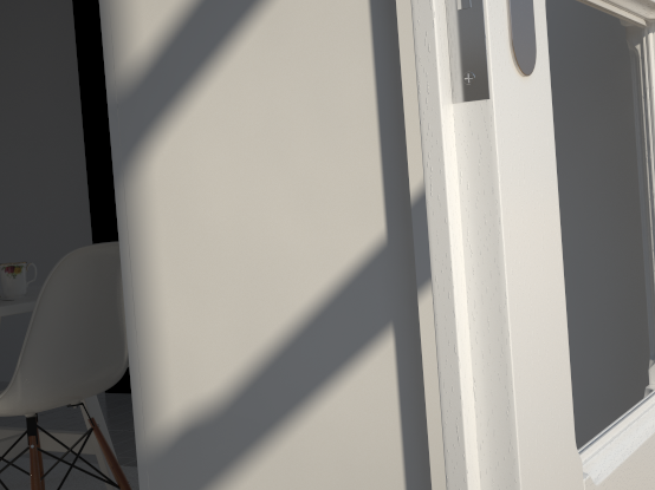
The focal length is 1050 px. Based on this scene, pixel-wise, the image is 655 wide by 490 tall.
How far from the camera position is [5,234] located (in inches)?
228

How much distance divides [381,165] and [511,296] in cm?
78

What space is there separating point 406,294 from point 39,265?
182 inches

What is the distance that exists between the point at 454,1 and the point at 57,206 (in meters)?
5.21

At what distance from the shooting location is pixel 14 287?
2.86 meters

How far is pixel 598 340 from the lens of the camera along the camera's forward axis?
1.18 m

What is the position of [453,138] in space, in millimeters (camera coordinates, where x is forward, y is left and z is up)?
(585, -70, 59)

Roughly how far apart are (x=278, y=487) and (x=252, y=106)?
1.74ft

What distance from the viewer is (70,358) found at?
2.47 m

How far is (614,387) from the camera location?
117 cm

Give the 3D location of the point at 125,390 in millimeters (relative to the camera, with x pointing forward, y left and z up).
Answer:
(5146, 993, -716)

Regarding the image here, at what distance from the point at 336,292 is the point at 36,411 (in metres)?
1.34

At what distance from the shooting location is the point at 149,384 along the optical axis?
157cm

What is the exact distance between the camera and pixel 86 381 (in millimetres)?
2528

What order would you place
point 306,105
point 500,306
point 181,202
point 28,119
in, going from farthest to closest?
1. point 28,119
2. point 181,202
3. point 306,105
4. point 500,306

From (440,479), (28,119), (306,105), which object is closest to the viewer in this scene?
(440,479)

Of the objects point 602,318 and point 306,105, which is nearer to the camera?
point 602,318

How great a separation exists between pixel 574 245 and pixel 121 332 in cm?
167

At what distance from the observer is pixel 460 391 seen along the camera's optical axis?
0.58 metres

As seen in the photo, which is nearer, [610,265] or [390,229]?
[610,265]

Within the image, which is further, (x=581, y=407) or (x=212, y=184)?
(x=212, y=184)

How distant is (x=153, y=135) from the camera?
153 centimetres

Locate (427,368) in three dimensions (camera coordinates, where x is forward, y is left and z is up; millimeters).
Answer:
(1288, -122, -152)
